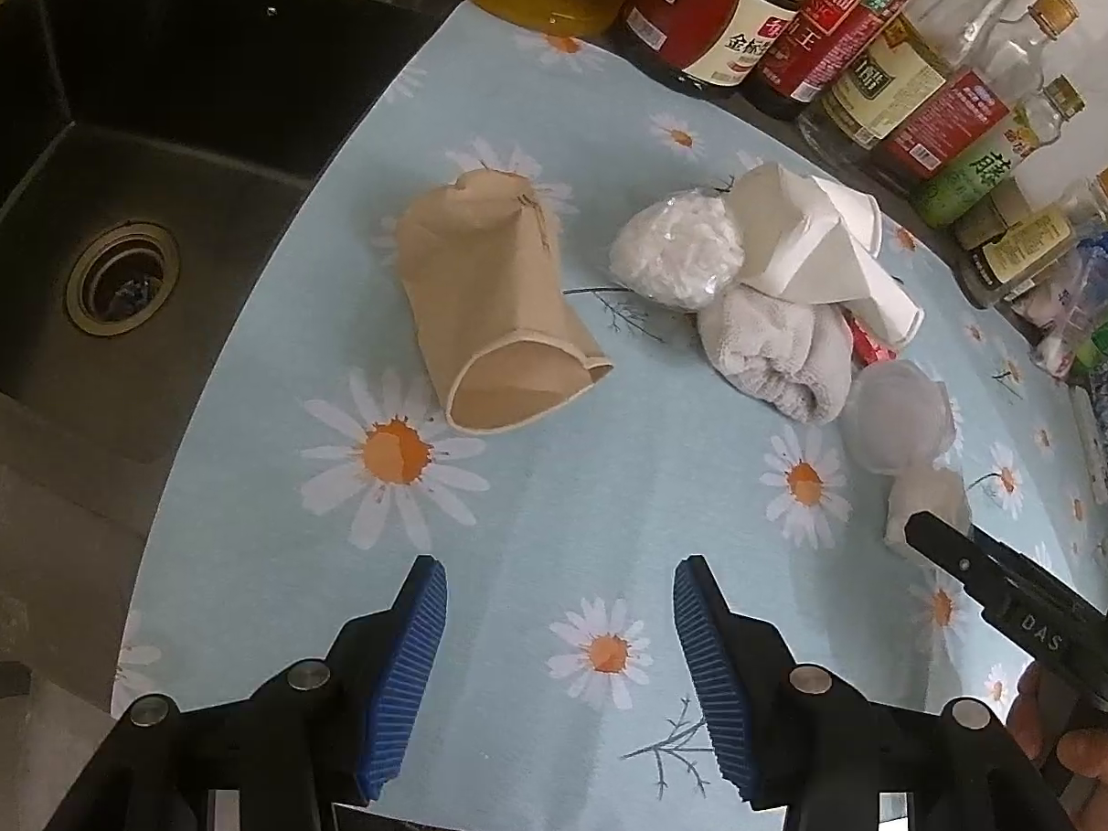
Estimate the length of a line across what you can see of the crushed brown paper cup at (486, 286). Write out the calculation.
Actual size ~ 9.0 cm
Edges: (446, 185), (538, 417)
Apparent size = sqrt((538 - 446)**2 + (417 - 185)**2) = 250 px
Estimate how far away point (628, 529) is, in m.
0.213
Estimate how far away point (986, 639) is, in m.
0.279
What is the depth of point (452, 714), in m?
0.168
